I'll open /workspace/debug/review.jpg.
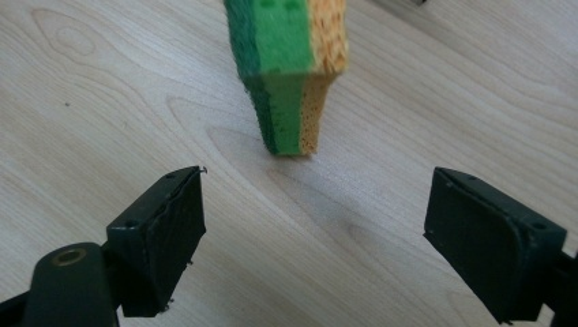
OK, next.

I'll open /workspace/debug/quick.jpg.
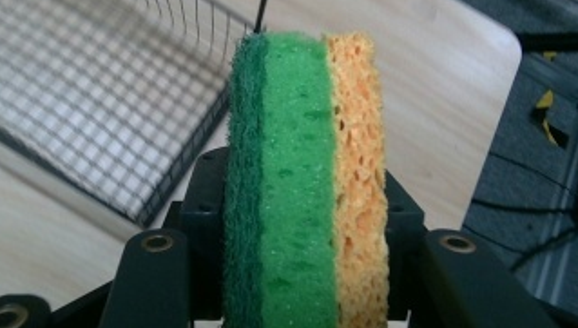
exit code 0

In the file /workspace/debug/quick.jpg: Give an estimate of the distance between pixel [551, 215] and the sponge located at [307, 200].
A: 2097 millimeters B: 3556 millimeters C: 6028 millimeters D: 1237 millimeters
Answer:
D
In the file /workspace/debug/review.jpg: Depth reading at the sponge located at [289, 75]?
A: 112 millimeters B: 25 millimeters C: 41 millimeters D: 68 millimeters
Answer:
D
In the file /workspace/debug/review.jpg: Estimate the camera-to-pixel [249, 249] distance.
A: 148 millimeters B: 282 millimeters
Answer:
A
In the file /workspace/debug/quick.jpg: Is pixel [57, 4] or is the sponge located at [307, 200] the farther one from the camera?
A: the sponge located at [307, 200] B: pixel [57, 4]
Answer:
B
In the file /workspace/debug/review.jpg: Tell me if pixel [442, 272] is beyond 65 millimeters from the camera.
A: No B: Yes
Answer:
B
